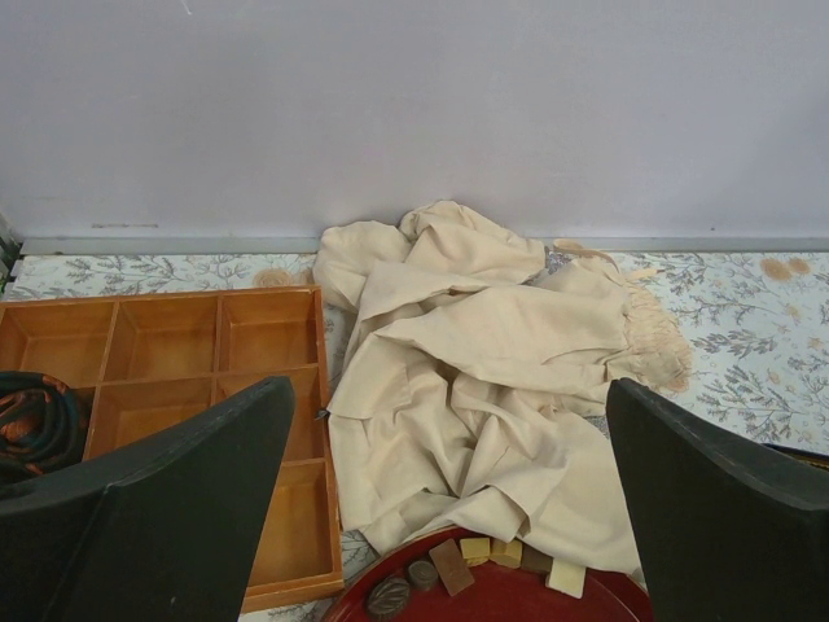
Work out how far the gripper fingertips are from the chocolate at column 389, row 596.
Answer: 30.9cm
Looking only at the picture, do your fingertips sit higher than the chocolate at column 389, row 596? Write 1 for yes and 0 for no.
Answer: 1
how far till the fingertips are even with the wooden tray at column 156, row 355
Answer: 21.0cm
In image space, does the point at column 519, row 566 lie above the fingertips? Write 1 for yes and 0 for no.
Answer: 0
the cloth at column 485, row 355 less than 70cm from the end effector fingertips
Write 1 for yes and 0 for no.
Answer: 1
